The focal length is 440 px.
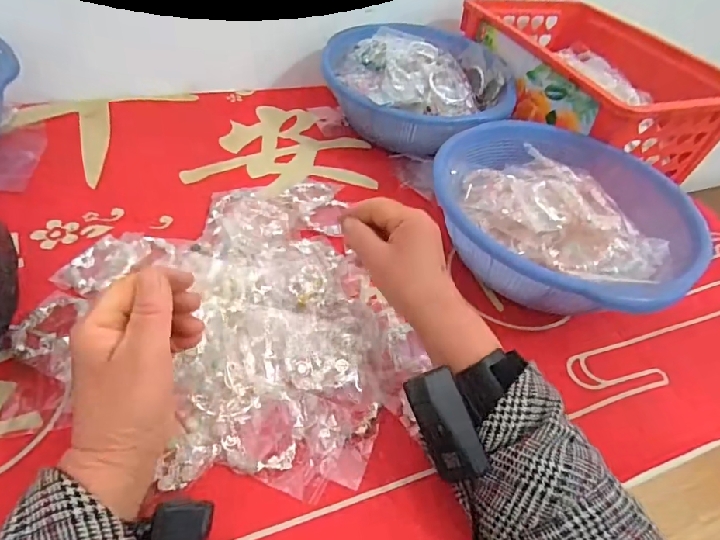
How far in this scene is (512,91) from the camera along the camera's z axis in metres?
0.576

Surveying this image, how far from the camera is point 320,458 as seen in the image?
12.69 inches

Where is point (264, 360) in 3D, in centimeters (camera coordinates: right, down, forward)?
(-7.6, 7.2, 35.0)

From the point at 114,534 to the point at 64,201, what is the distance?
38.5cm

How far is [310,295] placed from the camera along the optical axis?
1.319 feet

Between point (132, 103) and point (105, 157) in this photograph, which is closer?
point (105, 157)

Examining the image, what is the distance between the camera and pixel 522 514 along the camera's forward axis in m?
0.269

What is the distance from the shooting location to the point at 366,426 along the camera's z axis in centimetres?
34.5

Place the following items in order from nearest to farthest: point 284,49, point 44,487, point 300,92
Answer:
1. point 44,487
2. point 300,92
3. point 284,49

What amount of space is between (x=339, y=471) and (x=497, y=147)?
0.387 m

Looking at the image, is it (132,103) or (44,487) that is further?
(132,103)

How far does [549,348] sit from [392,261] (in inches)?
8.09

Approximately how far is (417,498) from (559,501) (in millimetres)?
98

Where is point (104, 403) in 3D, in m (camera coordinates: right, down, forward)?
(-0.137, 0.071, 0.237)

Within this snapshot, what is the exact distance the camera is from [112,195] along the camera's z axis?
1.639 ft

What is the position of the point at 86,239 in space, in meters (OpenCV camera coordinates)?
(-0.278, -0.031, 0.449)

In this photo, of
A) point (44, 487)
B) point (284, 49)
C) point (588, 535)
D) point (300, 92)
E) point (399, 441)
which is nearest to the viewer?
point (44, 487)

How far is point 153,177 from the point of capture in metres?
0.531

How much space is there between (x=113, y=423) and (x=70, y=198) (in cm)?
34.7

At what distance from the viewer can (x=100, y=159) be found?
53.6 centimetres

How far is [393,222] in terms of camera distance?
335mm

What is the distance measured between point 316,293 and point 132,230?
0.213 m

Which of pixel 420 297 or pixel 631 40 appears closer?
pixel 420 297
